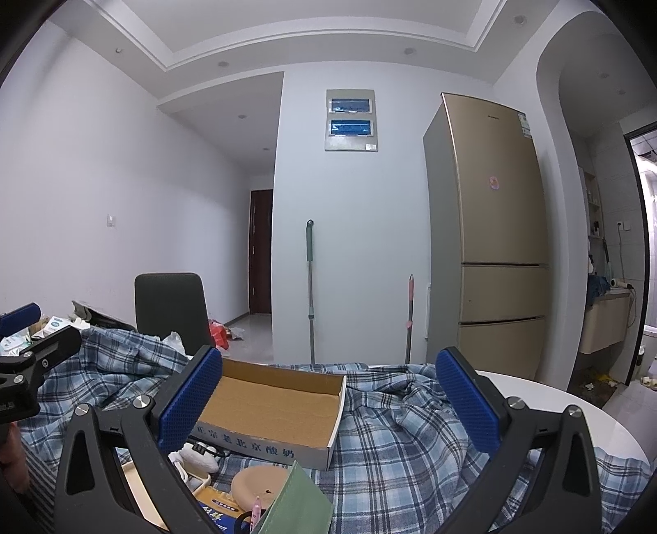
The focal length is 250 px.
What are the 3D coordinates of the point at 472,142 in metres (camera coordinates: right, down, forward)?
(0.650, -0.590, 0.882)

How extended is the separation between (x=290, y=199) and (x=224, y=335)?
1.75 meters

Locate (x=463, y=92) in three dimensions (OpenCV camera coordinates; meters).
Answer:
(1.031, -1.377, 1.324)

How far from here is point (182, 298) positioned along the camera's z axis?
1.03m

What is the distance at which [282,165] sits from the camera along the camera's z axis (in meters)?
1.48

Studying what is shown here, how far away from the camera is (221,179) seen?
3135 mm

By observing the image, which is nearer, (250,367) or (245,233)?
(250,367)

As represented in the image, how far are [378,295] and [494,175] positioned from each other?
91.4cm

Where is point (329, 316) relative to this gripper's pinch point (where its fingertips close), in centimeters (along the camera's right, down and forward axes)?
(1.2, 21.1, 134.7)

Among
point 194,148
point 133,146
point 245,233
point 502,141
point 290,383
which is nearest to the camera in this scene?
point 290,383

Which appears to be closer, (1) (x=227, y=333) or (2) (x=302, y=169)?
(2) (x=302, y=169)

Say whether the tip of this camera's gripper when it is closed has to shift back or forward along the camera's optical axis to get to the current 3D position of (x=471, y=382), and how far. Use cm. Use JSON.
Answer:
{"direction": "back", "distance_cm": 5.3}

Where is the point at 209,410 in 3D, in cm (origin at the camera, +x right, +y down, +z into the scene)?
(-17.8, 20.6, 31.0)

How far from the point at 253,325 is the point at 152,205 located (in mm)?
2304

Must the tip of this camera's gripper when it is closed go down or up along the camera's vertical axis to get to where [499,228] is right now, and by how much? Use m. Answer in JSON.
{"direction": "up", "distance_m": 0.236}

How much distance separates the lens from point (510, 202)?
87.6 cm

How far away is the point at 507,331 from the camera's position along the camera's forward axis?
904 millimetres

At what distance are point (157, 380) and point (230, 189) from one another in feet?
11.87

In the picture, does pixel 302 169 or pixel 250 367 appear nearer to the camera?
pixel 250 367

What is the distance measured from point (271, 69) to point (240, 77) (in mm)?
264

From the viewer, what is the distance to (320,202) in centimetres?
146.7

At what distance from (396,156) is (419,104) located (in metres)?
0.49

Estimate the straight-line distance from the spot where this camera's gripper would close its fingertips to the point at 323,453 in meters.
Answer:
0.17

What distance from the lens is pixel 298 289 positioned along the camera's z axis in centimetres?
149.1

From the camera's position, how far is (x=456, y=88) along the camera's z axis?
1.33m

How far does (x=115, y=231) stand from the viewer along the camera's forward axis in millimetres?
1406

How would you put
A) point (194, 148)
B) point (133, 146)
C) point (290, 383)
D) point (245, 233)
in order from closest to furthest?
point (290, 383), point (133, 146), point (194, 148), point (245, 233)
